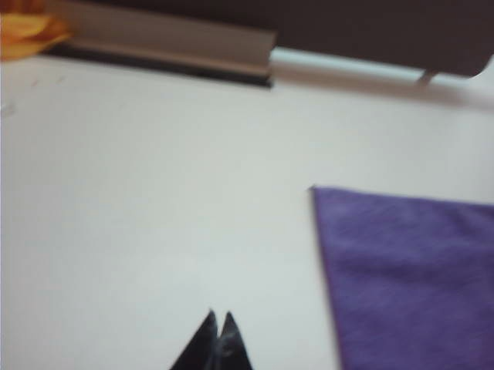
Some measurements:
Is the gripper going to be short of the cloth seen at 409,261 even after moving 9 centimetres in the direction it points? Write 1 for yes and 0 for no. 1
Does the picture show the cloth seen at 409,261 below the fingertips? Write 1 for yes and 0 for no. 0
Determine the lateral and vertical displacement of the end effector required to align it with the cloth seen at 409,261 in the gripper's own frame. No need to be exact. right: 13 centimetres, down: 11 centimetres
